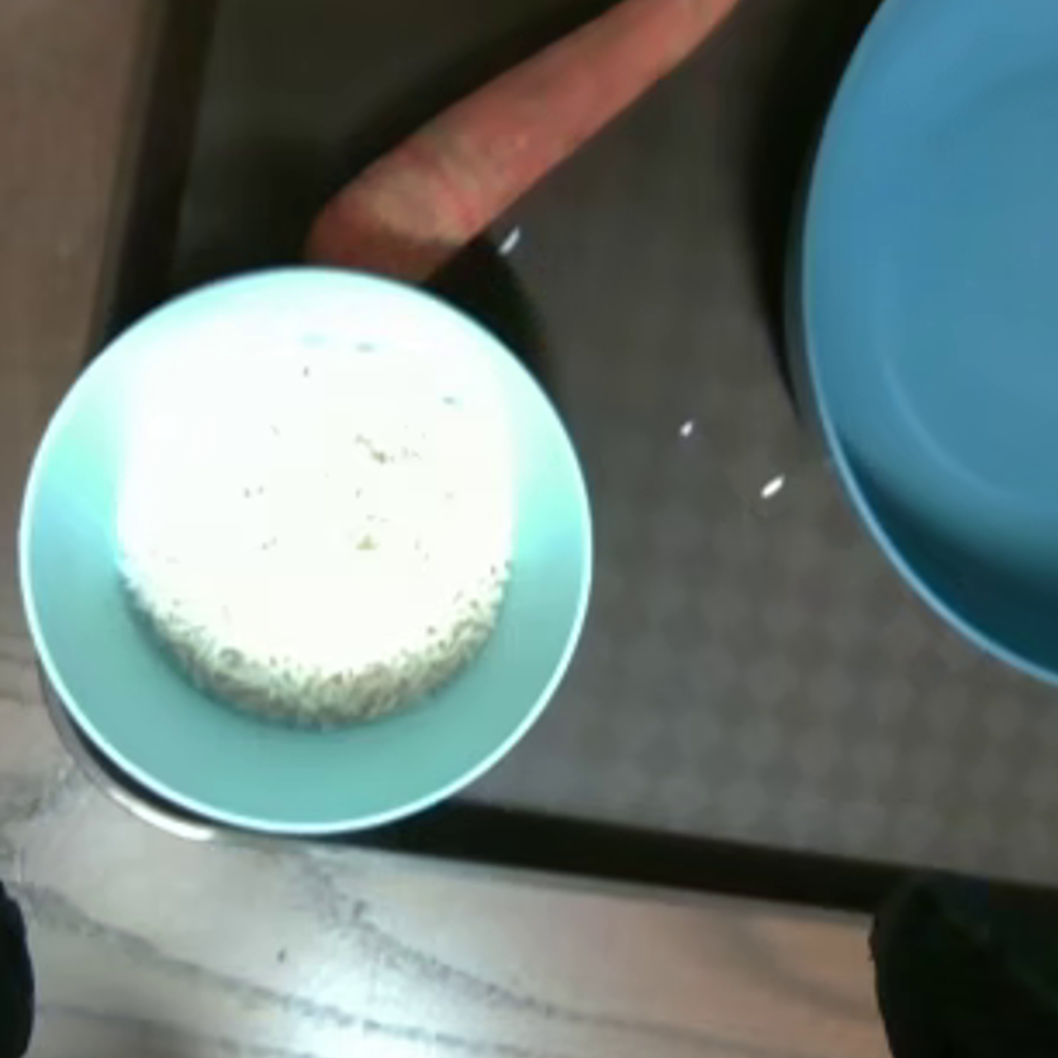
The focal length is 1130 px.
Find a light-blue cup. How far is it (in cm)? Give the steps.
Pixel: (264, 776)
Edge pixels: (19, 551), (589, 551)
Size in the image = 589 − 19 = 570 px
Real size ≈ 12.0 cm
Depth = focal length × real size / size in the image = 1130 × 12.0 / 570 = 23.8 cm
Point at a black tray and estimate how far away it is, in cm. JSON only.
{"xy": [786, 755], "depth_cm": 30.6}
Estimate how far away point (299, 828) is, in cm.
24.2
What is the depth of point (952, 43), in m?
0.273
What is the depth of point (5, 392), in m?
0.272
